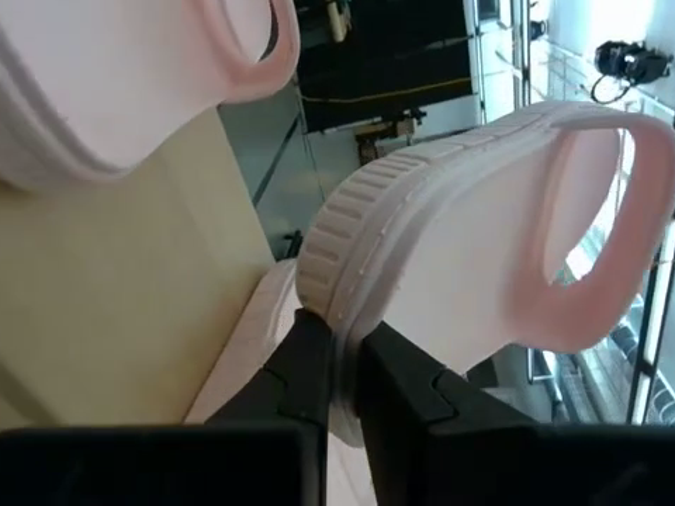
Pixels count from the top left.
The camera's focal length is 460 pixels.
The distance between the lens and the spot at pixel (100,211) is 0.15 metres.
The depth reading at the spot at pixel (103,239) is 0.15 metres.
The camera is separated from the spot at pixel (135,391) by 0.16 metres.
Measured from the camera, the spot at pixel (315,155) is 5.24 metres away.
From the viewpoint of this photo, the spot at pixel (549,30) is 4.57 metres away.
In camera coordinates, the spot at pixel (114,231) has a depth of 0.16 metres.
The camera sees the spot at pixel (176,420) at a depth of 0.18 metres.
